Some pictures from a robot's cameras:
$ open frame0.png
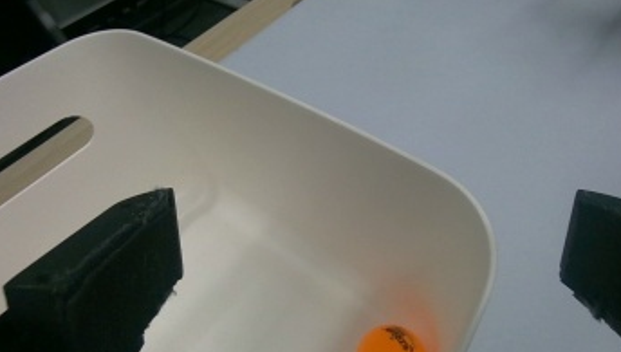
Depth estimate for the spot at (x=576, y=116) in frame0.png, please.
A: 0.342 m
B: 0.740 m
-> A
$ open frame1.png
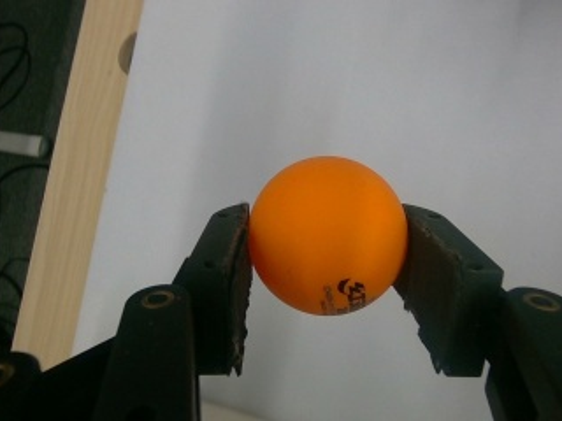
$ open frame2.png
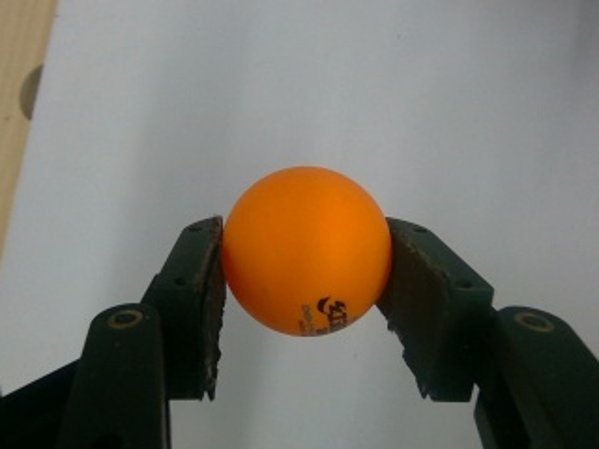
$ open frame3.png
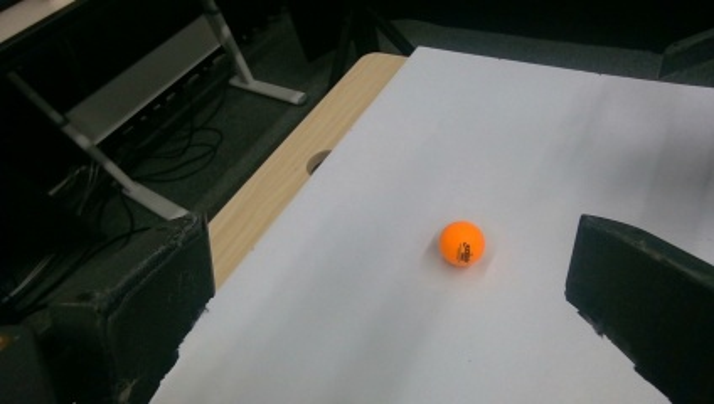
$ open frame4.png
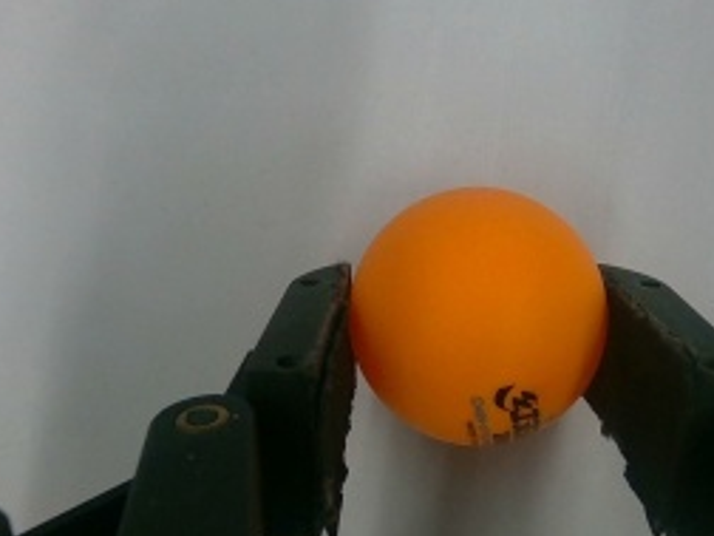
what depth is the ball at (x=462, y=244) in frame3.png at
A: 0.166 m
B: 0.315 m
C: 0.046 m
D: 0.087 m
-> B
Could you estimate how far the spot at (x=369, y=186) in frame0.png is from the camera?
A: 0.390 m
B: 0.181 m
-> B
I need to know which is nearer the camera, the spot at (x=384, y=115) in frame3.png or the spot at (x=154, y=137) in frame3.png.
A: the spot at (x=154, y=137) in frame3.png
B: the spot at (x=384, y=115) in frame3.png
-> B
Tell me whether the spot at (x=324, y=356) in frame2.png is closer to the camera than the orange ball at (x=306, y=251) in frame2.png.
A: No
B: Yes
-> A
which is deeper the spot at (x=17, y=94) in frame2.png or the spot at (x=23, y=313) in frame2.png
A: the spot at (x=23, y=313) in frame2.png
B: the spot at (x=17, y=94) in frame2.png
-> B
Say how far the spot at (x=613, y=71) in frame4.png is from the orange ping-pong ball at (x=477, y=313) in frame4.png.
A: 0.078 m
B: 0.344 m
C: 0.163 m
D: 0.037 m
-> A
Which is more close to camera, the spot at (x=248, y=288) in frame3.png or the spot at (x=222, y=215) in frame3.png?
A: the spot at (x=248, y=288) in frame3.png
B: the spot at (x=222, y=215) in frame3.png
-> A
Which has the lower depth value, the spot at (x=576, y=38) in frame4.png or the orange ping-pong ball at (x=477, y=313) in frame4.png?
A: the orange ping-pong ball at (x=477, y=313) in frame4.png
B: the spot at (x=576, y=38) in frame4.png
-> A
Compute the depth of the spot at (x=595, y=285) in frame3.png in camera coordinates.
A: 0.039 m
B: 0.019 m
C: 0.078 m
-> C
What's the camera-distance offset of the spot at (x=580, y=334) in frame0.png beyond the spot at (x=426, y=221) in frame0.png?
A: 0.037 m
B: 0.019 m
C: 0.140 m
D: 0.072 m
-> D
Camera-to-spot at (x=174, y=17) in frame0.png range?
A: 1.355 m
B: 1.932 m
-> B
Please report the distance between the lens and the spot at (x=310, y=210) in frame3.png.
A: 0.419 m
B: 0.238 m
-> A
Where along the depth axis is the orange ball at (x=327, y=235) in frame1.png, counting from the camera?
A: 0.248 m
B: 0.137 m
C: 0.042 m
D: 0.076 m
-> D
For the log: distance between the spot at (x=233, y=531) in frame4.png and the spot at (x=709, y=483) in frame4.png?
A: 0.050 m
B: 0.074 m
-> A
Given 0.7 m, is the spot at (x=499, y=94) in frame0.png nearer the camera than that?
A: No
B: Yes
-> B
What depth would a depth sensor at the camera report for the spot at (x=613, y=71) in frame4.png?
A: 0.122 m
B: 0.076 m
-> A
